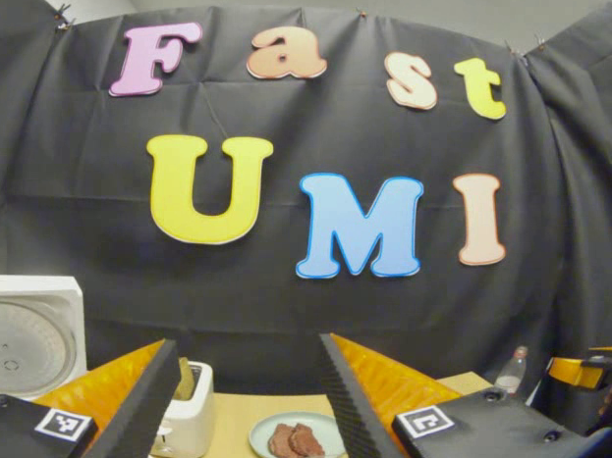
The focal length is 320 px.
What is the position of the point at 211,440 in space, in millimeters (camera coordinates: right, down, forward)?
(-170, 531, 512)

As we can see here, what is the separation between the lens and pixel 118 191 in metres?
0.75

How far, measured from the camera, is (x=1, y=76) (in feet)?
1.71

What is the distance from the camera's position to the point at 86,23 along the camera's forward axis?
75.4 cm

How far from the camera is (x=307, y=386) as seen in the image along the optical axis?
85.1 centimetres

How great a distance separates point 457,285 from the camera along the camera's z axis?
2.942 feet

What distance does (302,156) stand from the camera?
853 mm

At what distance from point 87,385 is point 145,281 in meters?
0.77

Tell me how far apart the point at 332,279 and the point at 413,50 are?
0.94 m

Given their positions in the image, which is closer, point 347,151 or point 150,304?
point 150,304

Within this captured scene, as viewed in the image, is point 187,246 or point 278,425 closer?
point 278,425

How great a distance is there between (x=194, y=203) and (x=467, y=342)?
1.00m

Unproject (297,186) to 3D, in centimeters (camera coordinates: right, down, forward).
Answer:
(-2.3, -13.1, 84.9)

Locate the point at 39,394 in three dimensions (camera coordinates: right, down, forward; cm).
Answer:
(-39.3, 31.9, 29.1)

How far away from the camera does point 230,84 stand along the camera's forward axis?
0.83 meters

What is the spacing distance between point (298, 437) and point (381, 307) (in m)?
0.48

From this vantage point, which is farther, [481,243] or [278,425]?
[481,243]

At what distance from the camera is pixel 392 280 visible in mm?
879

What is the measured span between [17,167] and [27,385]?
81.8 centimetres

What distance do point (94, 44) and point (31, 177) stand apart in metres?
0.61

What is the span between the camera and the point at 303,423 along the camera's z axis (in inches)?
23.60
